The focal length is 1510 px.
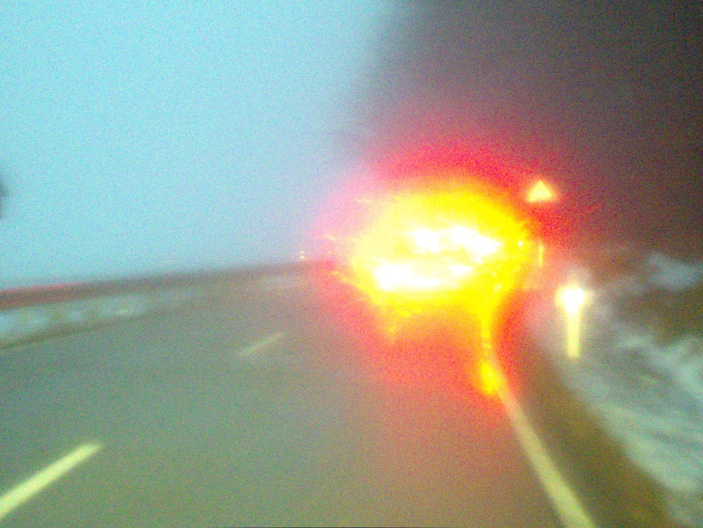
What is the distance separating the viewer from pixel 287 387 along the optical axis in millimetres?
14623

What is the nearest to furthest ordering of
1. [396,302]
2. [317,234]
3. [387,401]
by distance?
[387,401] → [396,302] → [317,234]

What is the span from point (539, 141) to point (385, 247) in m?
15.4

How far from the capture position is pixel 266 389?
1426cm

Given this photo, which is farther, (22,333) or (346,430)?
(22,333)

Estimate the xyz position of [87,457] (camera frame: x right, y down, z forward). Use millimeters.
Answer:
(-1774, 1287, 10086)

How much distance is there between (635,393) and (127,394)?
4709 millimetres

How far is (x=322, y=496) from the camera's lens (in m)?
8.62

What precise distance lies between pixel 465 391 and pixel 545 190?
29.2 meters

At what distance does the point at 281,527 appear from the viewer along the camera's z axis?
7700mm

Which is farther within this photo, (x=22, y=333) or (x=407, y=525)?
(x=22, y=333)

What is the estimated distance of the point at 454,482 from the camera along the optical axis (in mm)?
9138

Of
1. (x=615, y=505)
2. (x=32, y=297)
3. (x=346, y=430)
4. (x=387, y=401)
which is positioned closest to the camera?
(x=615, y=505)

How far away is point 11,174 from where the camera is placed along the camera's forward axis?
72.5ft

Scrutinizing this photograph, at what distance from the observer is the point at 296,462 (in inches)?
389

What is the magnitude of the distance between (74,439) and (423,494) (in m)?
3.30

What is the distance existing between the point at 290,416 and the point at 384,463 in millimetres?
2737

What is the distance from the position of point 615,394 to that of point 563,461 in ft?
12.2

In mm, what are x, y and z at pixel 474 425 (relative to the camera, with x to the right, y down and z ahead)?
(967, 1259, 11884)

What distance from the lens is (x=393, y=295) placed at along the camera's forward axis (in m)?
28.0

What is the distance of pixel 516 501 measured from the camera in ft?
27.8

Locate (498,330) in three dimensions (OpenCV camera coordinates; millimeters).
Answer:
(2126, 950, 21814)

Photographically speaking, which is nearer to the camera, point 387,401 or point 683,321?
point 387,401
